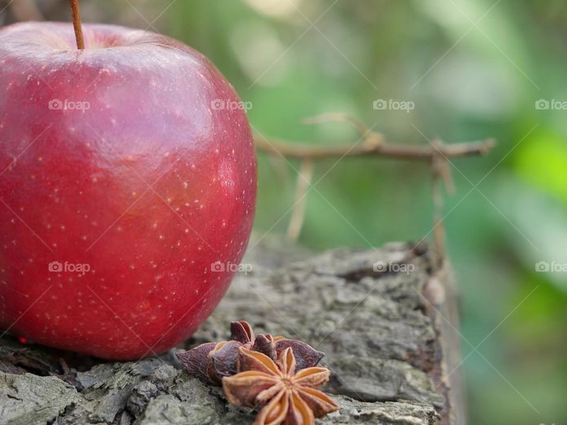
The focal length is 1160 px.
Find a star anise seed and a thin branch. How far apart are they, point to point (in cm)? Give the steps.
Star anise seed: pixel (227, 353), depth: about 24.3 cm
Thin branch: pixel (371, 148), depth: about 32.7 cm
Difference in the image plane: about 6.1 cm
Depth difference = 32.7 - 24.3 = 8.4 cm
Distance = sqrt(difference in the image plane^2 + depth difference^2) = sqrt(6.1^2 + 8.4^2) = 10.4 cm
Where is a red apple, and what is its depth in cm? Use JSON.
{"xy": [88, 186], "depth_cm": 23.8}
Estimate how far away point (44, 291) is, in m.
0.25
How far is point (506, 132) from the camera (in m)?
0.44
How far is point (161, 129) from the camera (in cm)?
24.1
